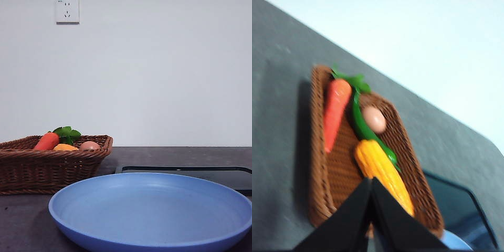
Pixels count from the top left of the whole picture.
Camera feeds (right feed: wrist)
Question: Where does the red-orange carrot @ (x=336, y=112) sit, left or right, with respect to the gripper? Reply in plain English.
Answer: left

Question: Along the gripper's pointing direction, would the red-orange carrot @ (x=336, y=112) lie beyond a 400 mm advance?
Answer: No

